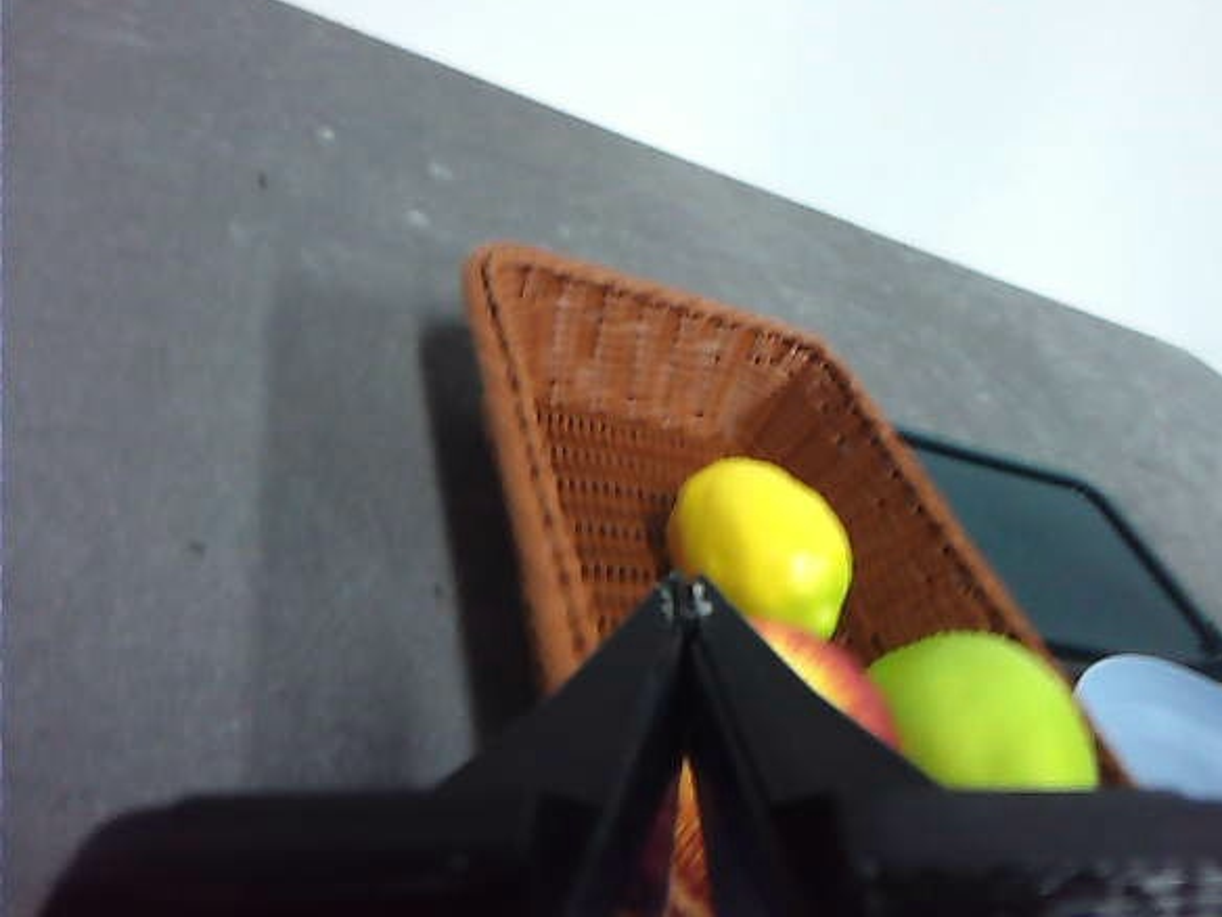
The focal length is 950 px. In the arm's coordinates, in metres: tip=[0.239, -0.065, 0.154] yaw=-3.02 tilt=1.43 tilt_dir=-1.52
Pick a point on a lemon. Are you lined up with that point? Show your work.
Lemon: pixel (764, 543)
Going straight down, the gripper lands: below the image
Gap right in the image ≈ 0.070 m
Gap up in the image ≈ 0.153 m
Image right, in the arm's axes = (cos(yaw), sin(yaw)) = (cos(-3.02), sin(-3.02)) = (-0.993, -0.121)
Image up, in the arm's axes = (-sin(yaw), cos(yaw)) = (0.121, -0.993)
Move = gap right × image right + gap up × image up = 0.070 × (-0.993, -0.121) + 0.153 × (0.121, -0.993) = (-0.051, -0.160) m
Goal = tip + move = (0.239, -0.065) + (-0.051, -0.160) = (0.188, -0.225) m
Length of the move = √((-0.051)² + (-0.160)²) = 0.168 m
Lined up (within 0.02 m)? 0.168 ≥ 0.02, so no
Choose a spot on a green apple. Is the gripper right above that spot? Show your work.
Green apple: pixel (982, 714)
Going straight down, the gripper lands: below the image
Gap right in the image ≈ 0.127 m
Gap up in the image ≈ 0.089 m
Image right, in the arm's axes = (cos(yaw), sin(yaw)) = (cos(-3.02), sin(-3.02)) = (-0.993, -0.121)
Image up, in the arm's axes = (-sin(yaw), cos(yaw)) = (0.121, -0.993)
Move = gap right × image right + gap up × image up = 0.127 × (-0.993, -0.121) + 0.089 × (0.121, -0.993) = (-0.115, -0.104) m
Goal = tip + move = (0.239, -0.065) + (-0.115, -0.104) = (0.124, -0.169) m
Length of the move = √((-0.115)² + (-0.104)²) = 0.155 m
Lined up (within 0.02 m)? 0.155 ≥ 0.02, so no
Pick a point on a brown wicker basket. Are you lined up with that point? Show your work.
Brown wicker basket: pixel (591, 413)
Going straight down, the gripper lands: below the image
Gap right in the image ≈ 0.016 m
Gap up in the image ≈ 0.268 m
Image right, in the arm's axes = (cos(yaw), sin(yaw)) = (cos(-3.02), sin(-3.02)) = (-0.993, -0.121)
Image up, in the arm's axes = (-sin(yaw), cos(yaw)) = (0.121, -0.993)
Move = gap right × image right + gap up × image up = 0.016 × (-0.993, -0.121) + 0.268 × (0.121, -0.993) = (0.017, -0.268) m
Goal = tip + move = (0.239, -0.065) + (0.017, -0.268) = (0.256, -0.333) m
Length of the move = √(0.017² + (-0.268)²) = 0.269 m
Lined up (within 0.02 m)? 0.269 ≥ 0.02, so no
